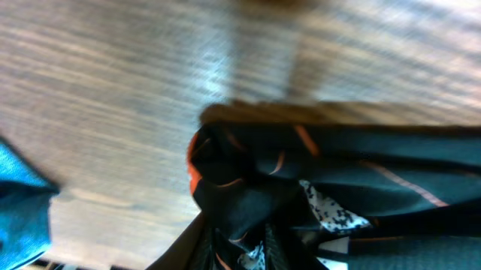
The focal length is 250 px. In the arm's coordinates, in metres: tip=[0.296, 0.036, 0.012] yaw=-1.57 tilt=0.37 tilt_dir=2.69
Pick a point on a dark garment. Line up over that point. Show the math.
Dark garment: at (299, 187)
Spot straight below the gripper: (247, 176)
Gap right in the picture ≈ 0.020 m
Gap up in the picture ≈ 0.016 m, ignoring height (the point only appears below the landing spot because of the viewpoint)
Picture right, in the arm's axes = (cos(yaw), sin(yaw)) = (cos(-1.57), sin(-1.57)) = (0.001, -1.000)
Picture up, in the arm's axes = (-sin(yaw), cos(yaw)) = (1.000, 0.001)
Move = gap right · picture right + gap up · picture up = 0.020 · (0.001, -1.000) + 0.016 · (1.000, 0.001) = (0.016, -0.020) m
New position = tip + move = (0.296, 0.036) + (0.016, -0.020) = (0.312, 0.016) m
Length of the move = √(0.016² + (-0.020)²) = 0.026 m
Already lined up (within 0.02 m)? 0.026 ≥ 0.02, so no
